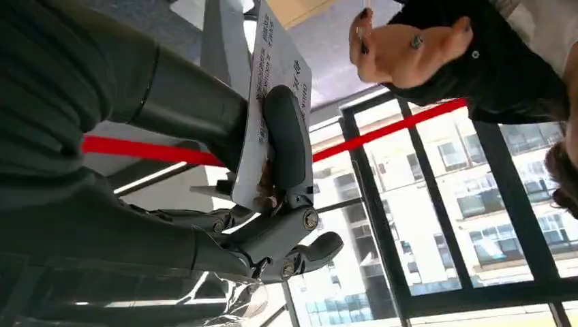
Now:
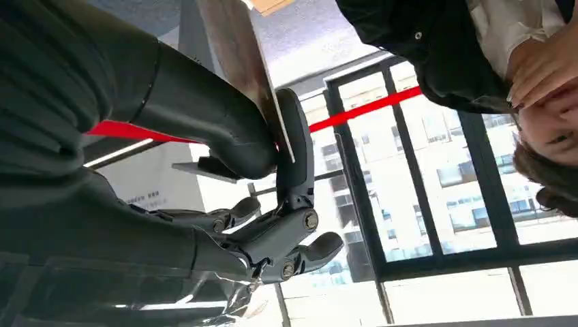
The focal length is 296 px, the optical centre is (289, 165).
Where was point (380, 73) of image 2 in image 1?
[395, 100]
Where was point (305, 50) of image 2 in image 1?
[320, 79]
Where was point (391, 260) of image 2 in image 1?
[415, 294]
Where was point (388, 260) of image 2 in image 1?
[412, 294]
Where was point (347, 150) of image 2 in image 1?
[364, 178]
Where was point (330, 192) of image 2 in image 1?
[347, 222]
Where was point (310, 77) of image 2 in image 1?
[325, 106]
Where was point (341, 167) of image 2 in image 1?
[358, 195]
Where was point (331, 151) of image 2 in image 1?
[348, 180]
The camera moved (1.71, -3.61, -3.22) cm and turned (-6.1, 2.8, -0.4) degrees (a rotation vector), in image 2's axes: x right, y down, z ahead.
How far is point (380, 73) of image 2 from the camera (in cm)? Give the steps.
Same point in image 1: (395, 100)
Lens distortion: small
With the camera's turn undone = (395, 100) rotated by (6.1, -2.8, 0.4) degrees = (382, 68)
Parallax in y = 68 - 73 = -5 px, too small to triangulate
Depth ≈ 360.0 cm
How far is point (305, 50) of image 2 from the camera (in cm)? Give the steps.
Same point in image 1: (320, 79)
Lens distortion: small
With the camera's turn undone = (320, 79) rotated by (6.1, -2.8, 0.4) degrees = (307, 44)
Parallax in y = 44 - 50 = -6 px, too small to triangulate
Depth ≈ 269.2 cm
